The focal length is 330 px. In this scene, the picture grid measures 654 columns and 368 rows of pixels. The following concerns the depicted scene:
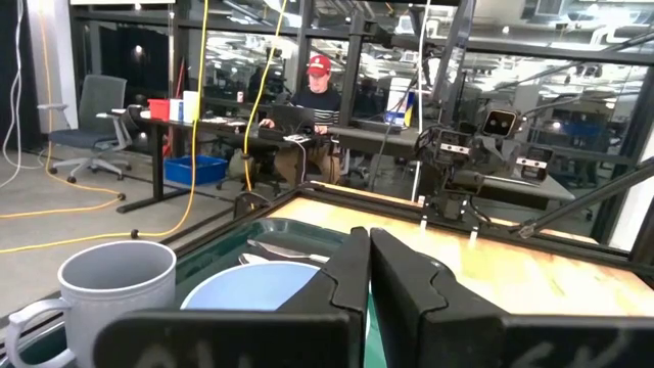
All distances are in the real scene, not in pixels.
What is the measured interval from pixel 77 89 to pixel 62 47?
1.497ft

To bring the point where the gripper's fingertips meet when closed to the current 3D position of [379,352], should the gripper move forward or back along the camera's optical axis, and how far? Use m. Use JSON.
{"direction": "forward", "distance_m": 0.237}

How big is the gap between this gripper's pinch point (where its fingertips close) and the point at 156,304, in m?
0.254

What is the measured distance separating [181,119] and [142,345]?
2680 mm

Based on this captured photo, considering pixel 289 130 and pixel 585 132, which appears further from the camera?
pixel 585 132

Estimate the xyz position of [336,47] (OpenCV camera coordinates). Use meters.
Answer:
(0.070, -1.464, 3.449)

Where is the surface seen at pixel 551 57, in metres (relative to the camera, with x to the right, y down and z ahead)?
(2.061, -1.208, 3.044)

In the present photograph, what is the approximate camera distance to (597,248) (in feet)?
2.321

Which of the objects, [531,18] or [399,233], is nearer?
[399,233]

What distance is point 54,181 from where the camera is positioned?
321.6 centimetres

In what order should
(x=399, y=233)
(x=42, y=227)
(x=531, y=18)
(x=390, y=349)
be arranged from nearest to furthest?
1. (x=390, y=349)
2. (x=399, y=233)
3. (x=42, y=227)
4. (x=531, y=18)

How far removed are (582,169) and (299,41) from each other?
310.9cm

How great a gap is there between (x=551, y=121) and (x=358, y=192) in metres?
3.121

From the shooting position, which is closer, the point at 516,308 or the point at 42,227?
the point at 516,308

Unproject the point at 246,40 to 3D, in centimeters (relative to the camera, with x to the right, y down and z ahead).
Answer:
(-92.4, -163.3, 365.2)

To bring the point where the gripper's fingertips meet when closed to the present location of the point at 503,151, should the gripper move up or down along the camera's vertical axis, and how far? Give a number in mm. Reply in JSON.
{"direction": "up", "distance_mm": 78}

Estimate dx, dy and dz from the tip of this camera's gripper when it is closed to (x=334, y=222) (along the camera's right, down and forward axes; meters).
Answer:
(0.000, 0.055, 0.596)

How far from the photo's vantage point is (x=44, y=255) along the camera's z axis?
6.515 feet

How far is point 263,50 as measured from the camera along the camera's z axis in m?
3.639

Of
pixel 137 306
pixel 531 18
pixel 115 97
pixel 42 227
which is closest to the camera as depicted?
pixel 137 306

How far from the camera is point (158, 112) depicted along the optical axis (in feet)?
8.092

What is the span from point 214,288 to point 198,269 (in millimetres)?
175

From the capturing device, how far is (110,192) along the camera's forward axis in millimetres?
3105

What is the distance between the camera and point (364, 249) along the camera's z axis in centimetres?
8.7

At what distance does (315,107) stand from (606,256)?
89.88 inches

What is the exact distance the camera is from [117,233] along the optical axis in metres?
2.349

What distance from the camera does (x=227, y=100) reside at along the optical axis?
3.663m
